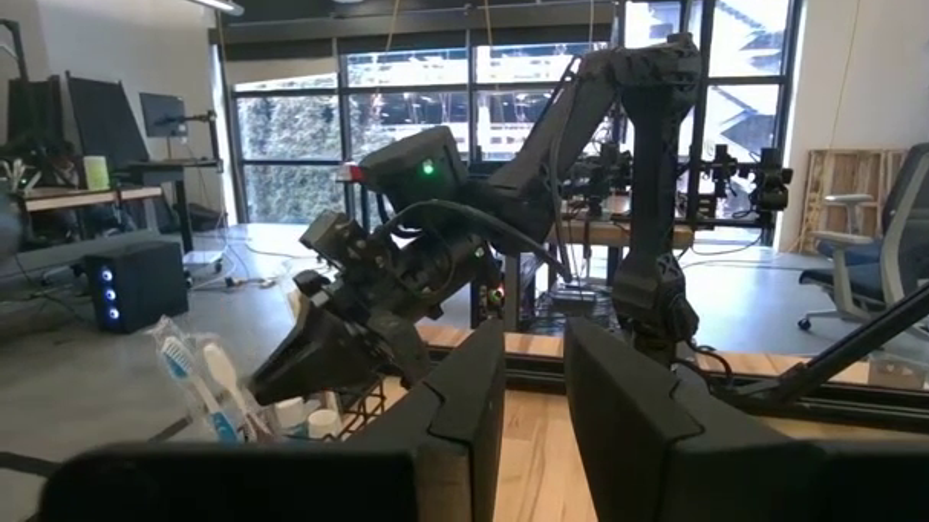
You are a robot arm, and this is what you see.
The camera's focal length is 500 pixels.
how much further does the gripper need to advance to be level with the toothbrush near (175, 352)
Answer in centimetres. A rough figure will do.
approximately 19 cm
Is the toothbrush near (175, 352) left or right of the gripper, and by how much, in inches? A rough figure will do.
left by 9 in
